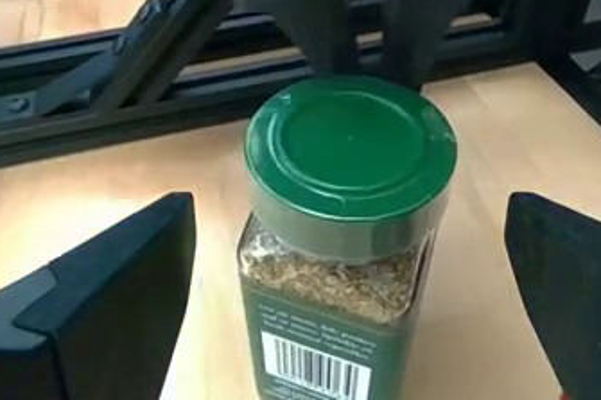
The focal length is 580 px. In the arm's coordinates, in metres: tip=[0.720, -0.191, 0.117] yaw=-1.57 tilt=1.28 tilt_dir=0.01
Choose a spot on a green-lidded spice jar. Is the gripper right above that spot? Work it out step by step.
Green-lidded spice jar: pixel (348, 244)
Where the gripper would land: (348, 245)
Offset right in the image ≈ 0.000 m
Offset up in the image ≈ 0.000 m
Image right, in the arm's axes = (cos(yaw), sin(yaw)) = (cos(-1.57), sin(-1.57)) = (0.001, -1.000)
Image up, in the arm's axes = (-sin(yaw), cos(yaw)) = (1.000, 0.001)
Move = offset right · image right + offset up · image up = 0.000 · (0.001, -1.000) + 0.000 · (1.000, 0.001) = (0.000, 0.000) m
Goal = tip + move = (0.720, -0.191) + (0.000, 0.000) = (0.720, -0.191) m
Length of the move = √(0.000² + 0.000²) = 0.000 m
Lined up (within 0.02 m)? 0.000 < 0.02, so yes
